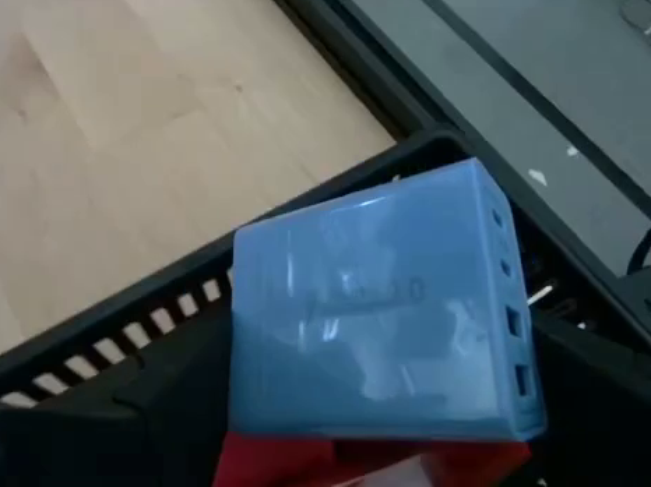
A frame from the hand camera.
Would the light-blue block @ [383, 349] make it through a 8 centimetres-wide passage?
yes
Find the depth of the light-blue block @ [383, 349]. [cm] Answer in a sentence.
The depth is 7.8 centimetres.
